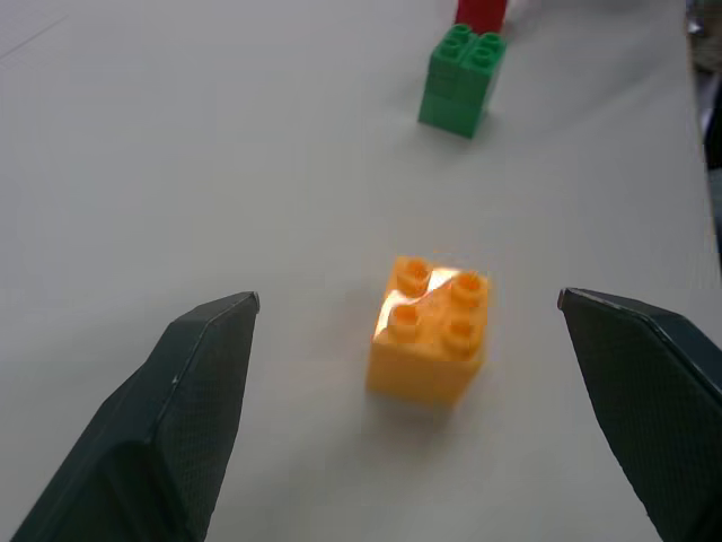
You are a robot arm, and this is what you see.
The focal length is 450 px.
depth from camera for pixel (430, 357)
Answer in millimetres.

~125 millimetres

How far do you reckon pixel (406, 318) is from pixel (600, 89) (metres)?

~0.207 metres

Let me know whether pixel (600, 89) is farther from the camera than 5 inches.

Yep

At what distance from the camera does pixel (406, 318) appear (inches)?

~5.1 inches

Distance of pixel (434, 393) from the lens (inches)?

~5.5 inches

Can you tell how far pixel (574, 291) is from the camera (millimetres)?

~97 millimetres

